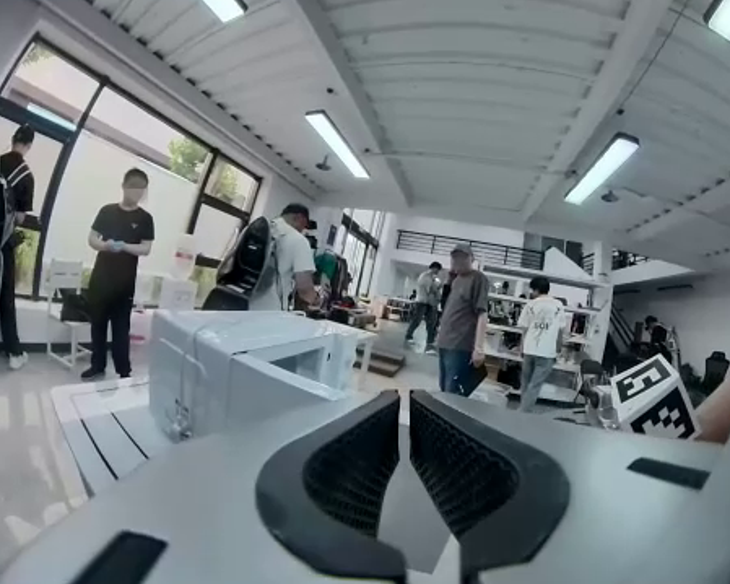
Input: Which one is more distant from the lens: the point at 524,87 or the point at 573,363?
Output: The point at 573,363
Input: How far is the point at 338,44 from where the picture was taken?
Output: 1.34 m
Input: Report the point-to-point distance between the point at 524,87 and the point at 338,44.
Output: 1.47 m
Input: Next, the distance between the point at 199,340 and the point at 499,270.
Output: 3.63 m
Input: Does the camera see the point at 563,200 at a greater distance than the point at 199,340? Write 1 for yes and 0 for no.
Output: 1
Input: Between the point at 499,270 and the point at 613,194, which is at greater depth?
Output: The point at 499,270
